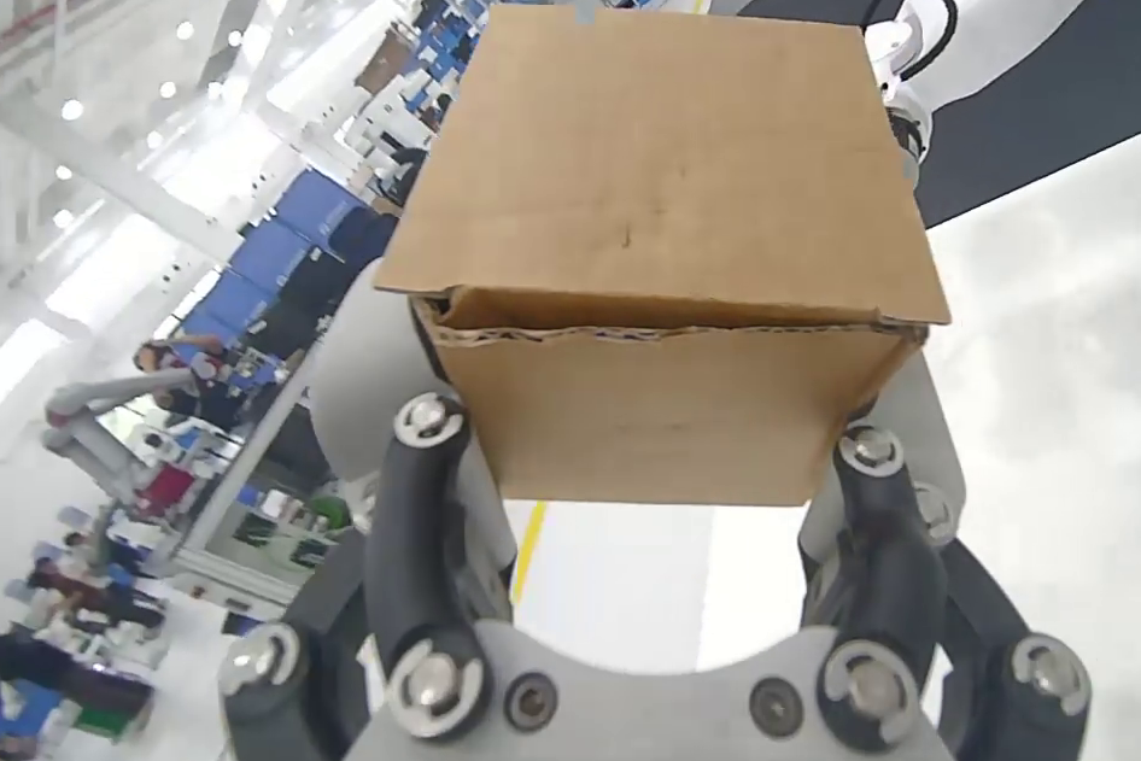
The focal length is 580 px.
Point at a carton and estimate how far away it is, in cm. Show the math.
Pixel: (649, 238)
Edges: (387, 247), (934, 266)
Span in the image = sqrt((934 - 387)^2 + (266 - 247)^2) = 547 px
Real span: about 8.0 cm
Depth = focal length * real span / span in the image = 580 * 8.0 / 547 = 8.5 cm
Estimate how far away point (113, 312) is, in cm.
648.8
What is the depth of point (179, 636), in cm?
471.9
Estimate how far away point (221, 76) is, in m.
7.189
